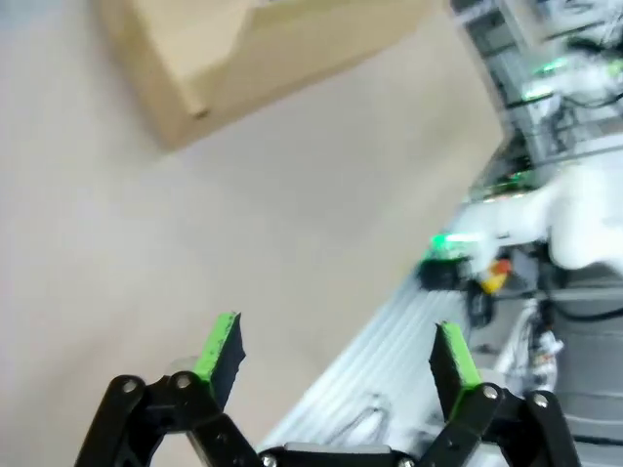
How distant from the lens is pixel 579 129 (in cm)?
182.2

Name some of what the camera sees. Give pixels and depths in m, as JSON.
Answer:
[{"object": "box", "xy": [252, 57], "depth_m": 0.253}]

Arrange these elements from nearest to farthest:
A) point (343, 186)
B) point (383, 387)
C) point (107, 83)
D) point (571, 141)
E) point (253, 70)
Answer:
point (253, 70)
point (107, 83)
point (343, 186)
point (383, 387)
point (571, 141)

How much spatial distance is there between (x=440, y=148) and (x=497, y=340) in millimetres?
741

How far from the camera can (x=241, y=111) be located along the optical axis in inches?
14.84

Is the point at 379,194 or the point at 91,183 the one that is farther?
the point at 379,194

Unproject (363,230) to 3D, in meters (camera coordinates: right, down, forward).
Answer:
(0.077, -0.005, 0.520)

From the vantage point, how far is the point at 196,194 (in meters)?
0.380

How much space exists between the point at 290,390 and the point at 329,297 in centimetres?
13.5

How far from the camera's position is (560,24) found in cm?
162.3

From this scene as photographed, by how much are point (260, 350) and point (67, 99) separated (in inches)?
14.40

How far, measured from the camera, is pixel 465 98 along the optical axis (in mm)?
740

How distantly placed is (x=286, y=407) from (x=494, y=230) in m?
0.621

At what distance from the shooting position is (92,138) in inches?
12.41

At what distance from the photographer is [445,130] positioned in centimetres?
67.5

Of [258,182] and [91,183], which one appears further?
[258,182]

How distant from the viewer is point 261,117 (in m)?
0.435

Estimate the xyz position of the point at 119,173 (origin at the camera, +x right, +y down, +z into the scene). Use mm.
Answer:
(-201, -64, 331)
